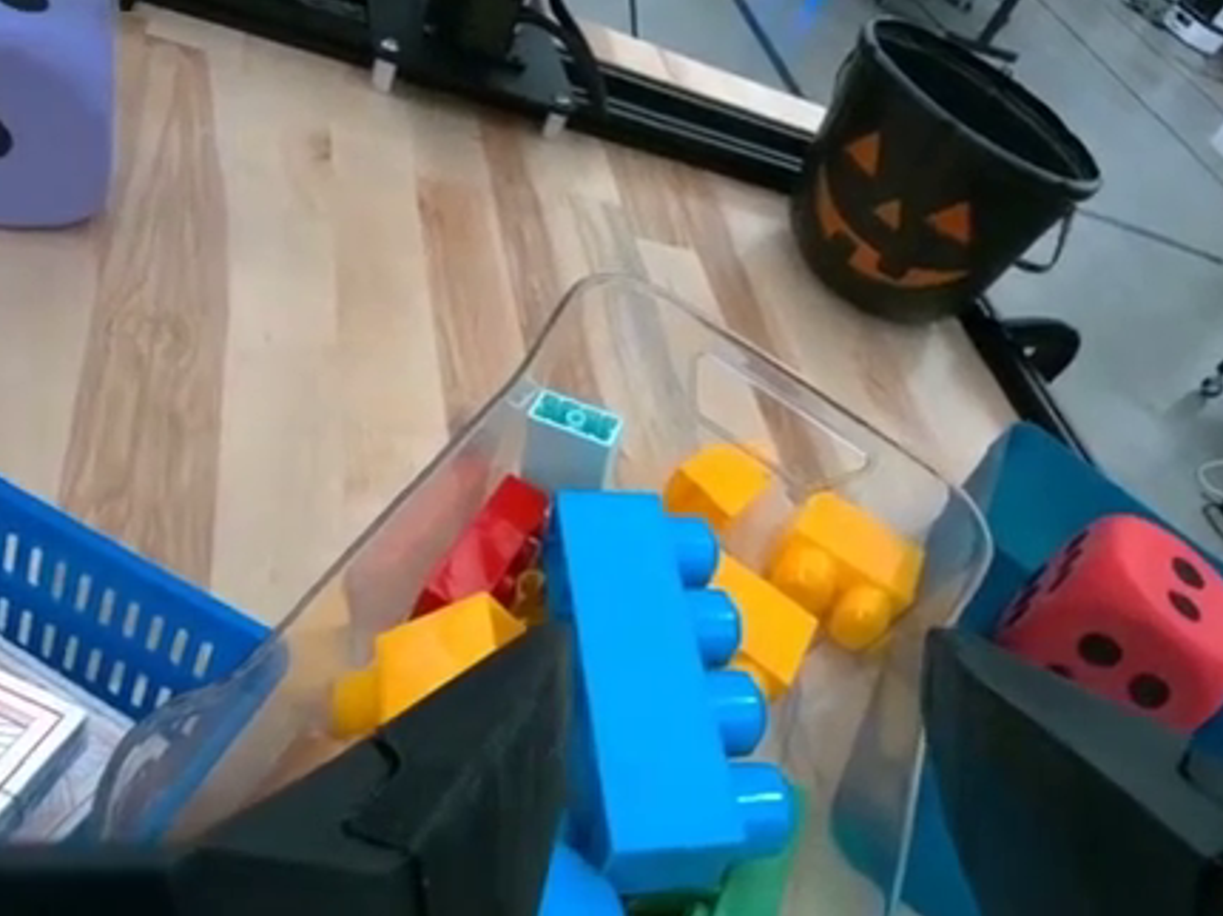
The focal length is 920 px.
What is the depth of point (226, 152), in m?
0.445
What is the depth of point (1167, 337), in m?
3.606
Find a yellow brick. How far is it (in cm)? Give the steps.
Position in the image: (723, 476)
Endpoints: (689, 460), (741, 513)
Apparent span = √((741 − 689)² + (513 − 460)²) = 74 px
Physical span ≈ 3.3 cm
Depth = focal length × physical span ÷ apparent span = 920 × 3.3 ÷ 74 = 41.0 cm
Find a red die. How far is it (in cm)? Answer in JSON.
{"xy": [1127, 618], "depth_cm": 38.8}
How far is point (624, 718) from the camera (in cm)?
26.3
